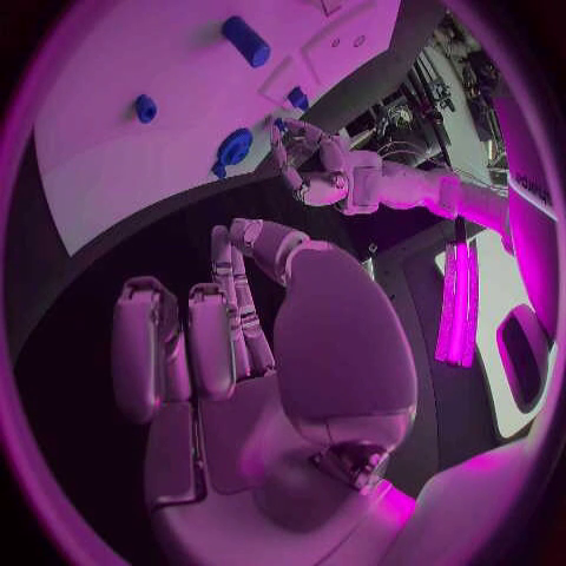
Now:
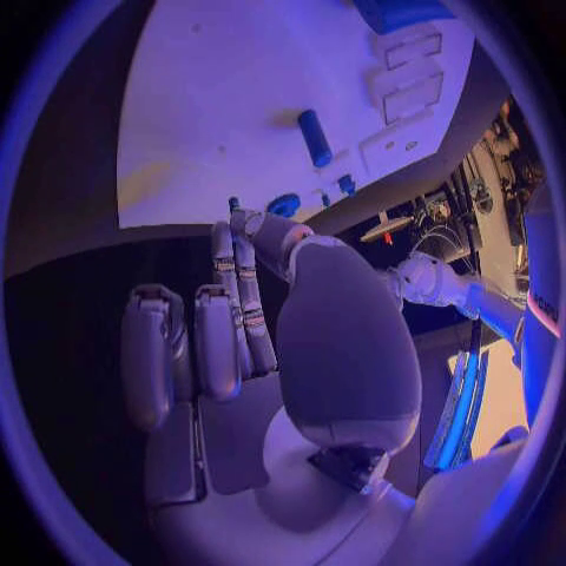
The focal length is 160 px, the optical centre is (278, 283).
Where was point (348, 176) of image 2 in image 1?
[297, 88]
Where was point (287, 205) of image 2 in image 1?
[238, 143]
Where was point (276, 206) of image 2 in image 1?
[228, 147]
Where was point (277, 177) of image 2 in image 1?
[219, 111]
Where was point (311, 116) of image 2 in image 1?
[239, 20]
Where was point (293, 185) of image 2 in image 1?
[239, 117]
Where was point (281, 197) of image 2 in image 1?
[230, 135]
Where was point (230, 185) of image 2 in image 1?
[169, 141]
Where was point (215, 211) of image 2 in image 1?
[162, 181]
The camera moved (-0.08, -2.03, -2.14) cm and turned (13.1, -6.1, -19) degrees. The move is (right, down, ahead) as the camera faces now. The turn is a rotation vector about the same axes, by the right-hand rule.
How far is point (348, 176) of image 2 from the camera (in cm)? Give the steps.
Same point in image 1: (297, 88)
Lens distortion: too large to triangulate
Estimated depth ≈ 21.8 cm
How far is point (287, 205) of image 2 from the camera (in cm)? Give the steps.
Same point in image 1: (238, 143)
Lens distortion: too large to triangulate
Estimated depth ≈ 25.0 cm
